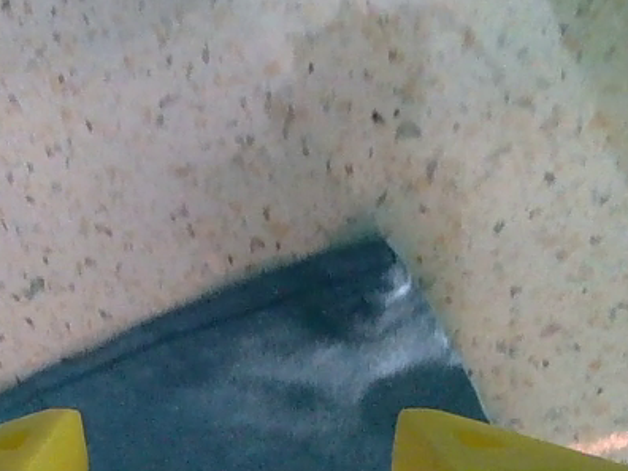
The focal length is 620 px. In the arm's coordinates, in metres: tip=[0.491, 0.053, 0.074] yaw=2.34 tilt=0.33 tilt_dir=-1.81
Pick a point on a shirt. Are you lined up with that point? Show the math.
Shirt: at (275, 354)
Going straight down, the gripper lands at: (279, 312)
Offset right in the picture ~ -0.001 m
Offset up in the picture ~ -0.011 m
Picture right, in the arm's axes = (cos(yaw), sin(yaw)) = (cos(2.34), sin(2.34)) = (-0.696, 0.718)
Picture up, in the arm's axes = (-sin(yaw), cos(yaw)) = (-0.718, -0.696)
Move = offset right * picture right + offset up * picture up = -0.001 * (-0.696, 0.718) + (-0.011) * (-0.718, -0.696) = (0.009, 0.007) m
New position = tip + move = (0.491, 0.053) + (0.009, 0.007) = (0.500, 0.060) m
Distance to move = sqrt(0.009**2 + 0.007**2) = 0.011 m
Lined up (within 0.02 m)? 0.011 < 0.02, so yes
